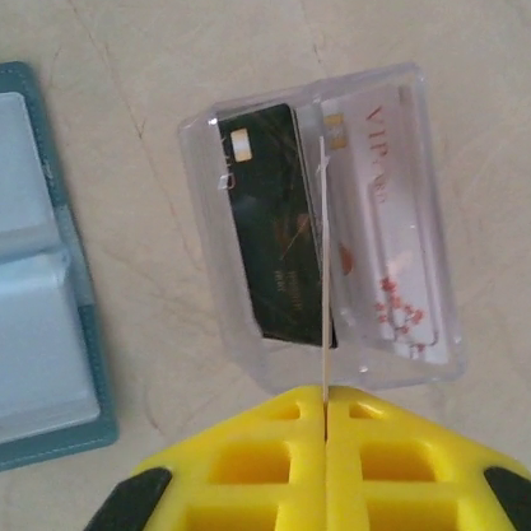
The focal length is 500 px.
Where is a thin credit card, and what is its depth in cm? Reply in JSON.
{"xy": [274, 218], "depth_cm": 17.9}
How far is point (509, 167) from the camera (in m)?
0.224
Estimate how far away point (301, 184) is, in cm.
16.8
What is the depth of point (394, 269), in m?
0.167
